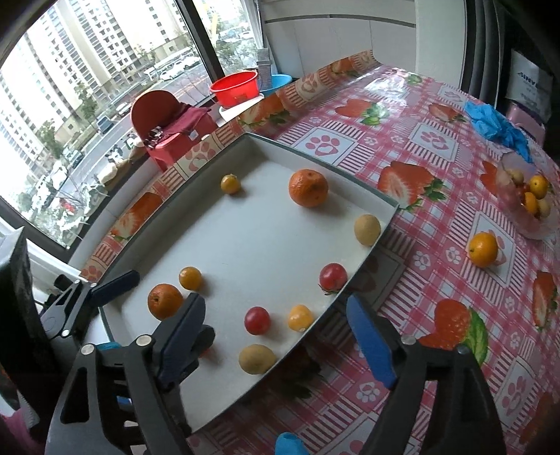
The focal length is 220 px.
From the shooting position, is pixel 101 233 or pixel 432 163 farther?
pixel 101 233

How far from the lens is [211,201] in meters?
0.255

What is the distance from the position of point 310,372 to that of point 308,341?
0.087 feet

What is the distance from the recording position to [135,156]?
1109mm

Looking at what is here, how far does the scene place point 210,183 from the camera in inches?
10.33

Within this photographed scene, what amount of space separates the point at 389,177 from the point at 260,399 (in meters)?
0.260

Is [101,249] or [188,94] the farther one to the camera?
[188,94]

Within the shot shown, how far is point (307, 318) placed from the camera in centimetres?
15.2

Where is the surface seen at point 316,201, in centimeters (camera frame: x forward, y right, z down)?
(20.5, 3.5, -2.5)

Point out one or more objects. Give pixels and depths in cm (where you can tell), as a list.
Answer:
- tan fruit (256, 358): 13.5 cm
- dark red tomato (256, 319): 15.6 cm
- white tray (372, 245)
- pink strawberry-print cloth (439, 167): 21.6 cm
- small yellow fruit (230, 183): 23.9 cm

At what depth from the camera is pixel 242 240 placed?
217 millimetres

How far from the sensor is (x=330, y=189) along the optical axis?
0.225 meters

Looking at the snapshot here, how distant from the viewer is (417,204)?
0.199m

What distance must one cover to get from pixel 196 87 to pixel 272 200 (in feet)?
6.220

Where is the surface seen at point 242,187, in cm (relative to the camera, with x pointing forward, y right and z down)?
(25.6, -4.5, -4.9)

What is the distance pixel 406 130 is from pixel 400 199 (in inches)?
5.58

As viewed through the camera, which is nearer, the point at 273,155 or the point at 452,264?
the point at 452,264

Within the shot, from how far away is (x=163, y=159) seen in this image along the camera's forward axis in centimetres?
100.0
